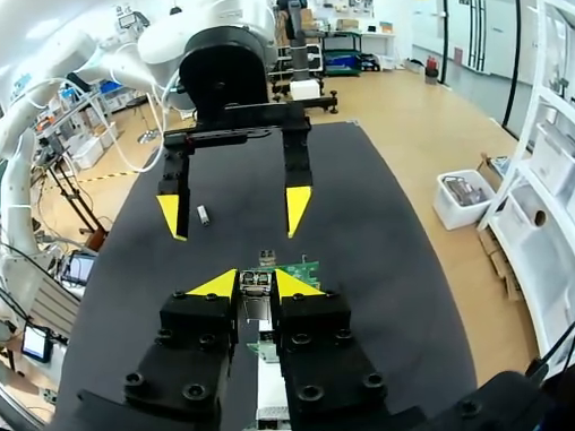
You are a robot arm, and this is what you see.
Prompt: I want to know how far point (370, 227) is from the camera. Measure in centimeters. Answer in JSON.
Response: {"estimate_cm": 42}

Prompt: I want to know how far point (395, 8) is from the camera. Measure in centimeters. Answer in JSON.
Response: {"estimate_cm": 279}

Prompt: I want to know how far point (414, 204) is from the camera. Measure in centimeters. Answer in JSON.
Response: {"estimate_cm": 143}

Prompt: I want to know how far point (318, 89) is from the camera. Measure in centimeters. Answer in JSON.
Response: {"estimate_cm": 225}

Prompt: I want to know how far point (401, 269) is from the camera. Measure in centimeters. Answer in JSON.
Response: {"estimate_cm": 36}

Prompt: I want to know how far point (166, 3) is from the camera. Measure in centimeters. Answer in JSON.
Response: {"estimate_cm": 233}

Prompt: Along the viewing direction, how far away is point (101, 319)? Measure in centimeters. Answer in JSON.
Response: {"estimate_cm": 32}

